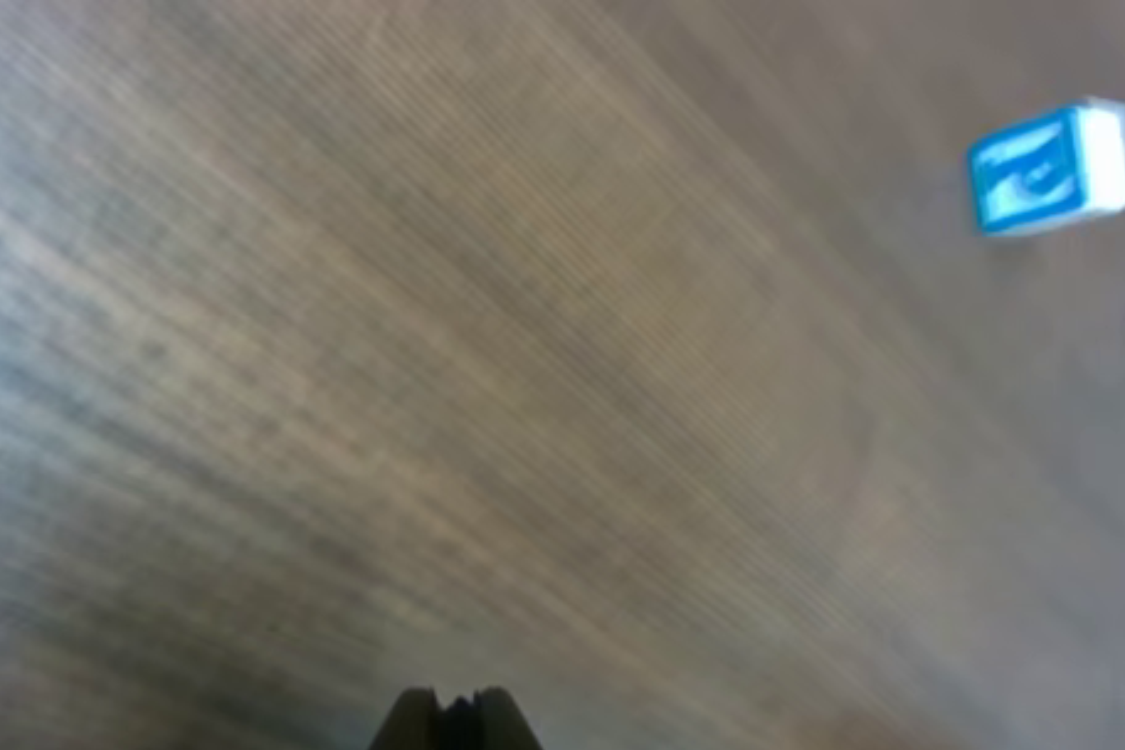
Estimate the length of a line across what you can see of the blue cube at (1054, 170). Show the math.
True size ≈ 3.2 cm
Edges: (1041, 116), (1068, 223)
Size in the image = √((1068 − 1041)² + (223 − 116)²) = 110 px
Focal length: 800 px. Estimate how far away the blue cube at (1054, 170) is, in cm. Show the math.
Depth = focal length × true size / size in the image = 800 × 3.2 / 110 = 23.3 cm
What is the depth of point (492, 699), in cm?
8.8
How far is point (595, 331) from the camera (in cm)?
15.7
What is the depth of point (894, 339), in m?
0.216
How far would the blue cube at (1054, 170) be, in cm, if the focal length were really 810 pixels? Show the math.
Depth = focal length × true size / size in the image = 810 × 3.2 / 110 = 23.6 cm
